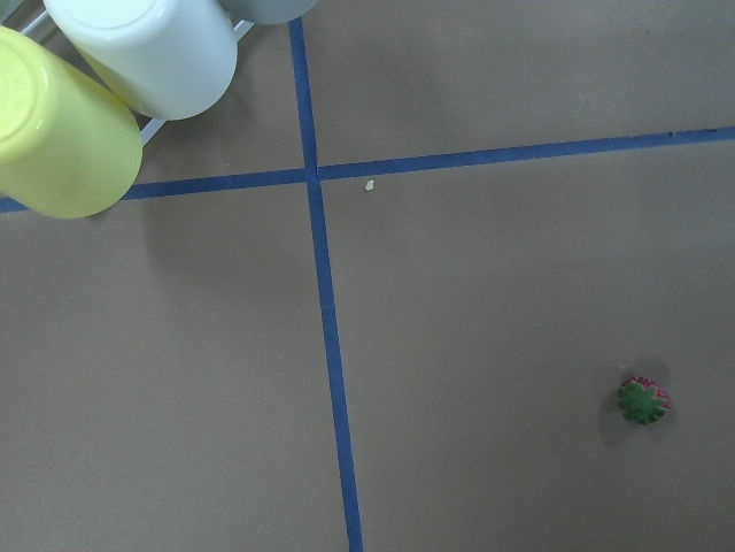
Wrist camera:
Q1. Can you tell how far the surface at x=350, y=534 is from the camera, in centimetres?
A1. 36.6

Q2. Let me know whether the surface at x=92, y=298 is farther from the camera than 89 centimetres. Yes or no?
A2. No

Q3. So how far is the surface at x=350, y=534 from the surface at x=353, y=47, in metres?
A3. 0.339

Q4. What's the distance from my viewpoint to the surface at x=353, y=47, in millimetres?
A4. 378

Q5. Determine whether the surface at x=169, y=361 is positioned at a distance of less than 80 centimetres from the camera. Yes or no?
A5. Yes

